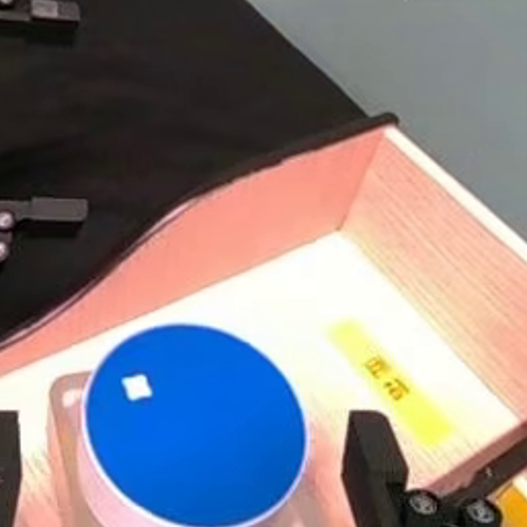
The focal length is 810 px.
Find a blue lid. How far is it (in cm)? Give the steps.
Location: (195, 425)
Edges: (85, 426), (304, 426)
Apparent span = 304 − 85 = 219 px
Actual span ≈ 5.1 cm
Distance from the camera = focal length × actual span / apparent span = 810 × 5.1 / 219 = 18.9 cm
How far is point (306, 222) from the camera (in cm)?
29.6
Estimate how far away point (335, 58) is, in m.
0.54
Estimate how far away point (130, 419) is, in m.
0.18
